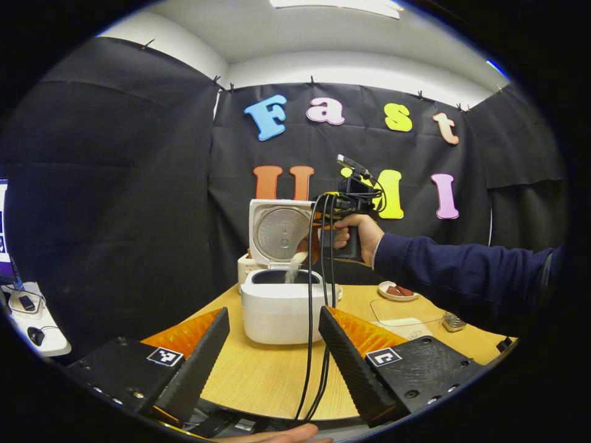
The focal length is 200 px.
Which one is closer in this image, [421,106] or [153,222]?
[153,222]

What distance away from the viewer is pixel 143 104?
1.755 ft

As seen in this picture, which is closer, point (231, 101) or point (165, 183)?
point (165, 183)

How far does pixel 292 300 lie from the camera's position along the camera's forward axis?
1.226ft

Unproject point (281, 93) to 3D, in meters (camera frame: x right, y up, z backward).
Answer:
(-0.073, 0.971, -1.054)

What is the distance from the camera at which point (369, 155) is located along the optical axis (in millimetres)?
1038

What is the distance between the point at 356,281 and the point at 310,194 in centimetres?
60.1

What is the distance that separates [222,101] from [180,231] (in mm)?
1028

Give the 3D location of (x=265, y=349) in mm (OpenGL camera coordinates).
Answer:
(-68, -359, -383)

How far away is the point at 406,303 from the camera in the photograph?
2.107ft

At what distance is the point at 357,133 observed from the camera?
3.401 ft

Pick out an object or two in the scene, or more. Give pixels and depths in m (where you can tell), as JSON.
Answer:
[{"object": "dark sleeve", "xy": [460, 271]}, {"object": "white rice cooker", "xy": [276, 314], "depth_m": 0.375}]

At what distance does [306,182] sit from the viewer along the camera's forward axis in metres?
1.058

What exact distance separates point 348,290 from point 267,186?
739mm

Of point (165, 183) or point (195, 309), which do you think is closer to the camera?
point (165, 183)

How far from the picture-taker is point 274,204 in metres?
0.605

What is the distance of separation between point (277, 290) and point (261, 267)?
30.0cm

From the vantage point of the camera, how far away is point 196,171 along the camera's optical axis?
931 mm
